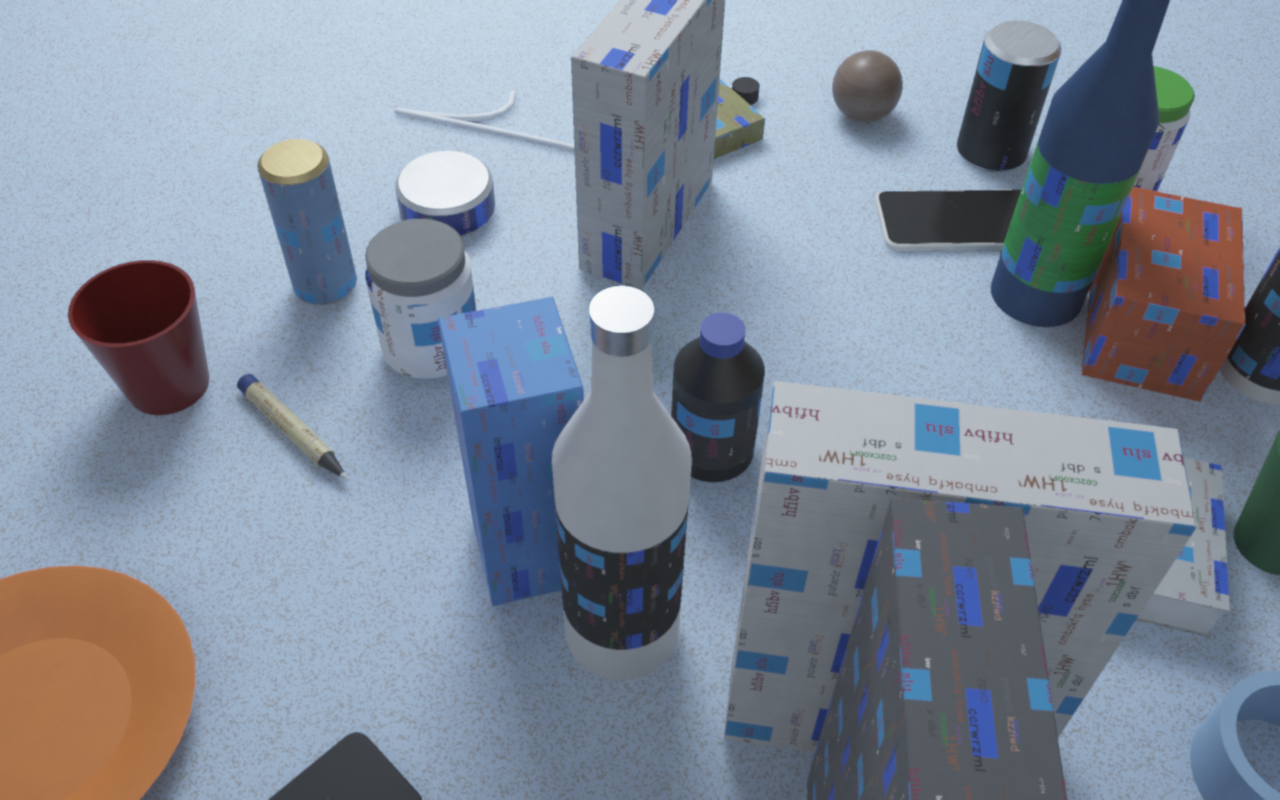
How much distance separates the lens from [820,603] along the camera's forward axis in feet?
1.971

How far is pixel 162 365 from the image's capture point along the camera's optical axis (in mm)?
853

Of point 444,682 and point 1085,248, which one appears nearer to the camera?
point 444,682

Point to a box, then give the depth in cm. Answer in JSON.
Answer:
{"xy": [512, 435], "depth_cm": 66.6}

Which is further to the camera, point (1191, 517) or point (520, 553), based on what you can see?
point (520, 553)

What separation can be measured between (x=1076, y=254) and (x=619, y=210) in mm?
354

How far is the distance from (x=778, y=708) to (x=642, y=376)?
0.239 meters

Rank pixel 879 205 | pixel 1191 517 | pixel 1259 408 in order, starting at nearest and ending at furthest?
pixel 1191 517
pixel 1259 408
pixel 879 205

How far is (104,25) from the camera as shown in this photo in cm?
123.8

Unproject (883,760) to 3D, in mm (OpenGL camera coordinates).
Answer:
(97, -143, -470)

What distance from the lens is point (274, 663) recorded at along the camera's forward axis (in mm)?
768

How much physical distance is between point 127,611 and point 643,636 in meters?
0.341

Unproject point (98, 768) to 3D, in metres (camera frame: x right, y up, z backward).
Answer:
(-0.328, -0.223, -0.717)

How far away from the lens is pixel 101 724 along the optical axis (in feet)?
2.412

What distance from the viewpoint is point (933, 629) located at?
1.490ft

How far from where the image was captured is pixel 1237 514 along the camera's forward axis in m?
0.852

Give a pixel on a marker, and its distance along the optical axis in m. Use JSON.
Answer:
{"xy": [290, 424], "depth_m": 0.877}

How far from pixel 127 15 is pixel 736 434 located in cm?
85.7

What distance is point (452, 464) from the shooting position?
87.3 cm
